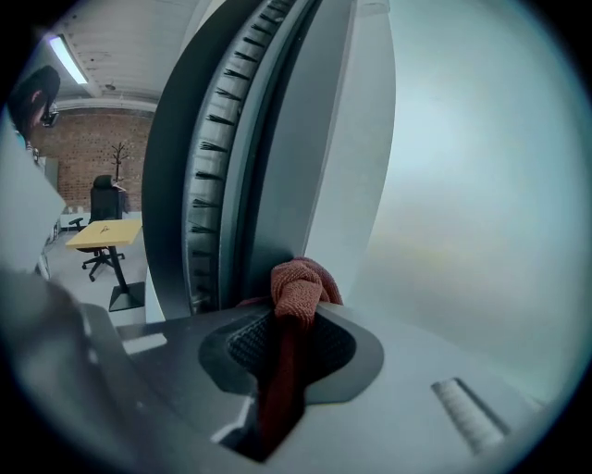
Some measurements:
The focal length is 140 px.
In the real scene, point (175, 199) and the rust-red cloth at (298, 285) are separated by 10.2 cm, point to point.
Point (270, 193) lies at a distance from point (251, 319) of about 7.4 cm.
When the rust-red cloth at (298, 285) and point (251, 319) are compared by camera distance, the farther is the rust-red cloth at (298, 285).
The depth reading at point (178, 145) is 6.4 cm.
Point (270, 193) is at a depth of 8.0 cm.
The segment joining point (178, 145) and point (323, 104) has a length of 10.5 cm.
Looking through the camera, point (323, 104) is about 8.1 cm away.
